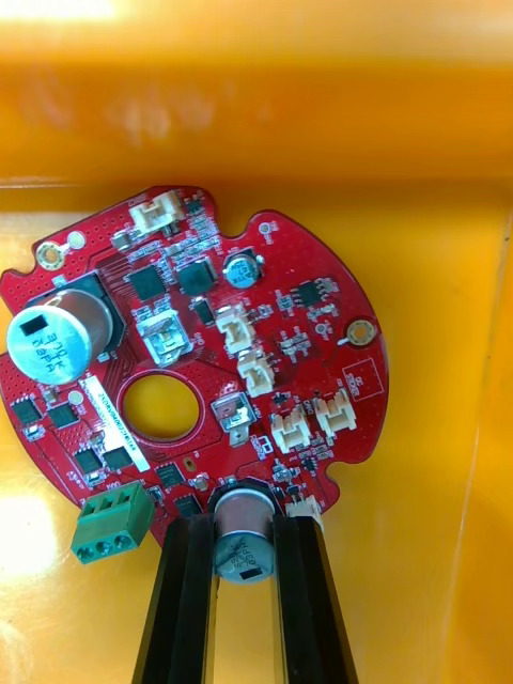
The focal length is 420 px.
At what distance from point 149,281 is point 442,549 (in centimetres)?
12.3

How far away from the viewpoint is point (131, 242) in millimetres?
91

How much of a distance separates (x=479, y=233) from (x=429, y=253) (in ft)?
0.05

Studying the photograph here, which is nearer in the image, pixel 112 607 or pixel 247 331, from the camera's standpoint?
pixel 247 331

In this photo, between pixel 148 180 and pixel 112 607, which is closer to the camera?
pixel 148 180

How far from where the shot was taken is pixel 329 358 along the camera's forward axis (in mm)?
102

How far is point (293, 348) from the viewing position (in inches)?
3.96

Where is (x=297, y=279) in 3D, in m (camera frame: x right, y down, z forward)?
(0.012, -0.012, 0.097)

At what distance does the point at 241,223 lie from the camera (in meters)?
0.10

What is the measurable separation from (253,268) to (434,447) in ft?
0.25

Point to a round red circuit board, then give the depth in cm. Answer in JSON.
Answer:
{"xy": [192, 363], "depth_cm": 10.0}

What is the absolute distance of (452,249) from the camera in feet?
0.35

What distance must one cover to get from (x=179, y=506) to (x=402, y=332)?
7.4 centimetres

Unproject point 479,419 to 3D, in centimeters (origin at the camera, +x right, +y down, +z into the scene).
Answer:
(6.8, 2.5, 12.1)

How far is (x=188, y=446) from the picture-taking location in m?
0.11

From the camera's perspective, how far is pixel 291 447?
10.7 centimetres

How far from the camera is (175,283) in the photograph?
95 millimetres
